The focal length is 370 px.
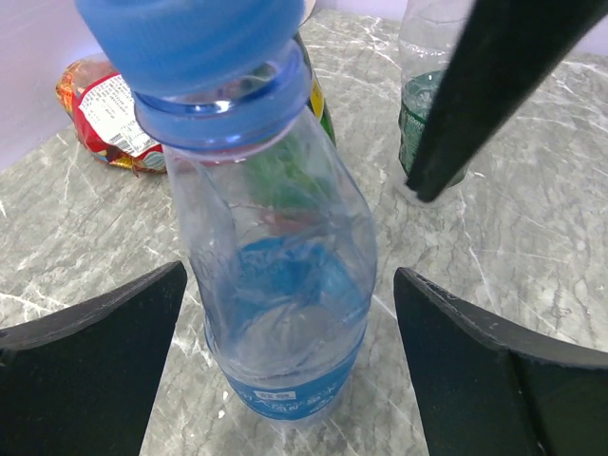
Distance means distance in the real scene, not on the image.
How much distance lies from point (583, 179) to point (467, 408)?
1.033ft

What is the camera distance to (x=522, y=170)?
32.6 cm

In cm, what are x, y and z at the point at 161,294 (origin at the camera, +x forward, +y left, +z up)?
(12.5, 4.8, -2.2)

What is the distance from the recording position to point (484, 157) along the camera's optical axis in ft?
1.115

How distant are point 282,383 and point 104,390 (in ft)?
0.218

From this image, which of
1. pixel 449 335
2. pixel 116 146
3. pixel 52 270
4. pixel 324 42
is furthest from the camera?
pixel 324 42

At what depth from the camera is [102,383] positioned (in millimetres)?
91

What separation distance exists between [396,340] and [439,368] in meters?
0.142

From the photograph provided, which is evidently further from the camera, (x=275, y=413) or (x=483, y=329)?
(x=275, y=413)

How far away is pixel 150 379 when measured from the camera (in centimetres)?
11.9

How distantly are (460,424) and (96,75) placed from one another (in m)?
0.411

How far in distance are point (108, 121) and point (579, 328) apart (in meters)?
0.386

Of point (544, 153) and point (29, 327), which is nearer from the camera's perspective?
point (29, 327)

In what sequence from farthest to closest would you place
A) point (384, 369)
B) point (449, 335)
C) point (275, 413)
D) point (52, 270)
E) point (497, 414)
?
point (52, 270) > point (384, 369) > point (275, 413) > point (449, 335) > point (497, 414)

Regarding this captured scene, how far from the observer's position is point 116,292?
108mm

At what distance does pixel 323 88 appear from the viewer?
428mm

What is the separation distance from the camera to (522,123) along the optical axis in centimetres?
36.5

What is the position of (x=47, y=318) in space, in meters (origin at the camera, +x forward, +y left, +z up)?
(0.087, 0.060, -0.021)

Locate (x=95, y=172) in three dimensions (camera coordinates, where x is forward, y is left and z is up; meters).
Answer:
(0.366, 0.205, 0.057)

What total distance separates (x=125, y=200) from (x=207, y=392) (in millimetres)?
197

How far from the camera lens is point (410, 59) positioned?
0.232m

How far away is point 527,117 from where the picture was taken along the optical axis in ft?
1.213
